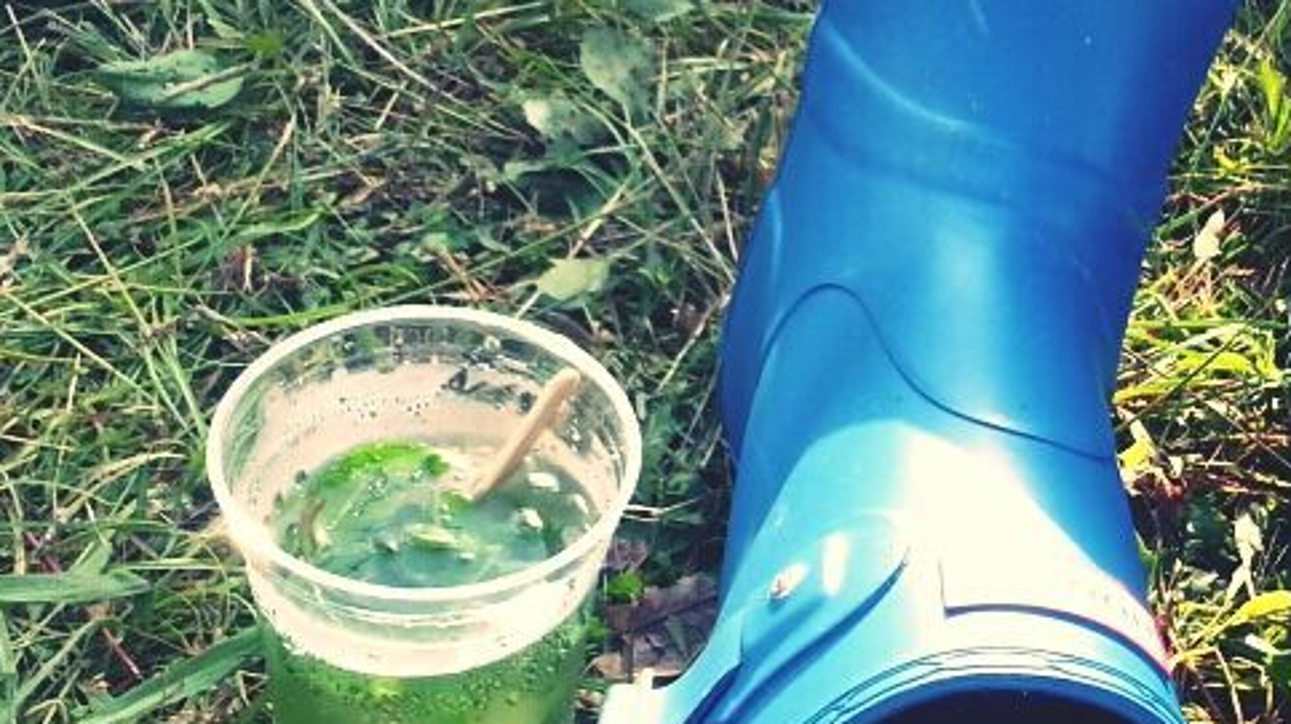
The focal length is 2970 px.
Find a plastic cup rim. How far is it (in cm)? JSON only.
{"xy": [412, 594], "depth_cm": 56.8}
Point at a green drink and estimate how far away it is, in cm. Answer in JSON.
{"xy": [423, 570], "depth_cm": 60.1}
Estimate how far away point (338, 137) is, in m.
0.77
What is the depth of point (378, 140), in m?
0.77
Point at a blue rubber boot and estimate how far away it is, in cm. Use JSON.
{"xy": [990, 215], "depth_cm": 65.5}
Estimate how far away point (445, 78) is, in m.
0.78
